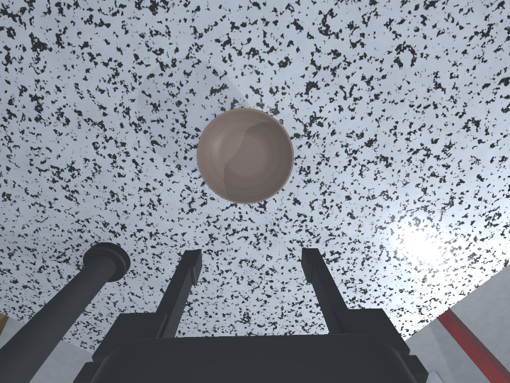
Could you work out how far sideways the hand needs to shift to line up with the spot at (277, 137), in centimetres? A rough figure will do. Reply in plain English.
In the left-right direction, the spot at (277, 137) is displaced from the claw by 4 centimeters right.
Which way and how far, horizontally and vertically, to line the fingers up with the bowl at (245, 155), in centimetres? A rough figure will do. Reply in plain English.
In the wrist camera view, aligning the jaws with the bowl takes a move of 1 centimeter left and 0 centimeters up.
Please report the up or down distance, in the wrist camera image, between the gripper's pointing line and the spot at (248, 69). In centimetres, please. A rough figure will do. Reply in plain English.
To bring the jaws onto the spot at (248, 69) vertically in the wrist view, the gripper should travel 14 centimeters up.
